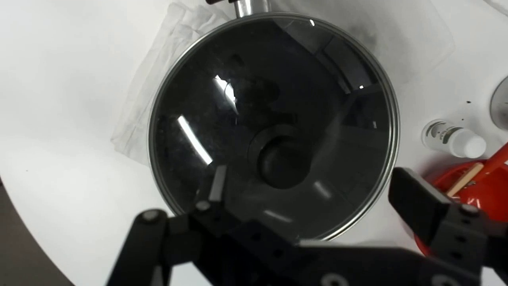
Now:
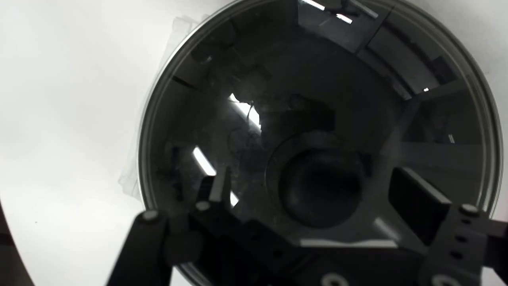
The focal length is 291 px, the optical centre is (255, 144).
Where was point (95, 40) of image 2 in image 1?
[93, 13]
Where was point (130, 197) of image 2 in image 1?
[121, 154]
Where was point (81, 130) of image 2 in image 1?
[76, 93]
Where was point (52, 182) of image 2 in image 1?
[46, 137]
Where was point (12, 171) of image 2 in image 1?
[5, 125]
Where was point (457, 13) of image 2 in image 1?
[395, 31]
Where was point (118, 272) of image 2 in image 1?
on the gripper
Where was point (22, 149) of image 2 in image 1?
[16, 106]
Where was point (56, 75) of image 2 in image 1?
[53, 41]
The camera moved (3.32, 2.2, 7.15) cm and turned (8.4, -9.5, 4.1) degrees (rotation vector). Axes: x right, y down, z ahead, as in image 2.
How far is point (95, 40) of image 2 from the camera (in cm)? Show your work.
Same point in image 1: (93, 13)
Lens distortion: small
With the camera's turn undone = (93, 13) rotated by (-8.4, 9.5, -4.1) degrees = (151, 78)
Shift in x = 151 - 95 = 56 px
Pixels from centre = 151 - 255 = -104 px
Depth = (focal length * move right - pixels from centre * move ahead) / shift = (291 * 3.32 - (-104) * 7.15) / 56 = (966.12 - (-743.6)) / 56 = 1709.72 / 56 = 30.5 cm
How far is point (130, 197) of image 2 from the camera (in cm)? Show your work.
Same point in image 1: (121, 154)
Lens distortion: small
With the camera's turn undone = (121, 154) rotated by (-8.4, 9.5, -4.1) degrees = (177, 203)
Shift in x = 177 - 130 = 47 px
Pixels from centre = 177 - 255 = -78 px
Depth = (focal length * move right - pixels from centre * move ahead) / shift = (291 * 3.32 - (-78) * 7.15) / 47 = (966.12 - (-557.7)) / 47 = 1523.82 / 47 = 32.4 cm
